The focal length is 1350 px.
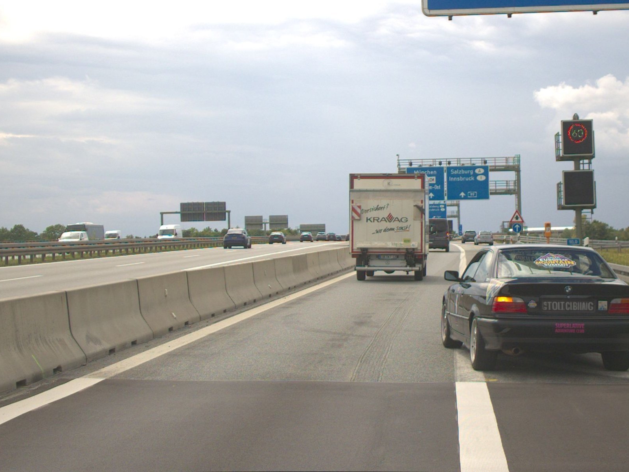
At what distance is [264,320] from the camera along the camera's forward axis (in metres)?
22.5

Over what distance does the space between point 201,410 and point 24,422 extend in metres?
1.49

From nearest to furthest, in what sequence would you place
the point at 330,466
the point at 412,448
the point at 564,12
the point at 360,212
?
1. the point at 330,466
2. the point at 412,448
3. the point at 564,12
4. the point at 360,212

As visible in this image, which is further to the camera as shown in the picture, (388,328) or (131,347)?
(388,328)

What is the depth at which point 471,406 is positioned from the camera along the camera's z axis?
11610mm

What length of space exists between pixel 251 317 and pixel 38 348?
9.79 metres

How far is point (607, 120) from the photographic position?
60464mm

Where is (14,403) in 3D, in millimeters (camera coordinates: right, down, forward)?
(-2621, 1452, 11749)

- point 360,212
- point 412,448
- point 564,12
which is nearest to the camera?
point 412,448

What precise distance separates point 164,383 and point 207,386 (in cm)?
53

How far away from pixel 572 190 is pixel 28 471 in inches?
2128

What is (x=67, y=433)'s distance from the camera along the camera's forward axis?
32.7 ft

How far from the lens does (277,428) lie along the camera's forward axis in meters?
10.2

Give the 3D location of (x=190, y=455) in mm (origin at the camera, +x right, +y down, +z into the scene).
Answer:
(-832, 1463, 9048)

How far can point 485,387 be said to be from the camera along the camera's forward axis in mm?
12945

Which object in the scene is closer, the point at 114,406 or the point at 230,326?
the point at 114,406

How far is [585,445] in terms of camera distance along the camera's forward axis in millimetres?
9561

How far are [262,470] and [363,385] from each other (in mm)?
4729

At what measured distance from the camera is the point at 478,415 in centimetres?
1099

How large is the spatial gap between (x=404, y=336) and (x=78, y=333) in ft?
18.9

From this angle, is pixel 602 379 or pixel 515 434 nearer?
pixel 515 434

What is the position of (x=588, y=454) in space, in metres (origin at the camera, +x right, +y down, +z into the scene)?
(1.86, 1.47, 9.18)

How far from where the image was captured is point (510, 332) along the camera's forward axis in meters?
13.3
